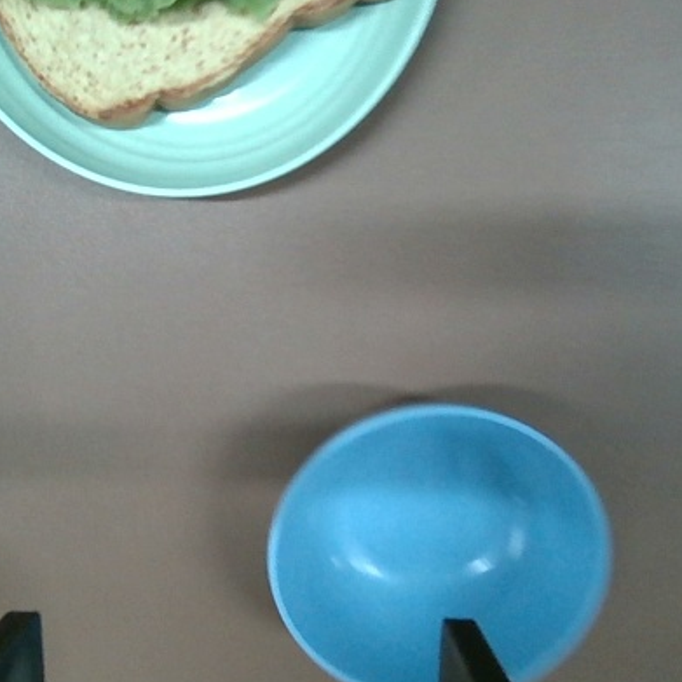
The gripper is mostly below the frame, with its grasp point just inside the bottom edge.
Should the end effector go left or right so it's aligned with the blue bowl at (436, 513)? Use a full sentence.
From the hand's current position, the blue bowl at (436, 513) is to the right.
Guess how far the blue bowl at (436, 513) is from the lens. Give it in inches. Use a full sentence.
From the viewpoint of this photo, the blue bowl at (436, 513) is 12.6 in away.
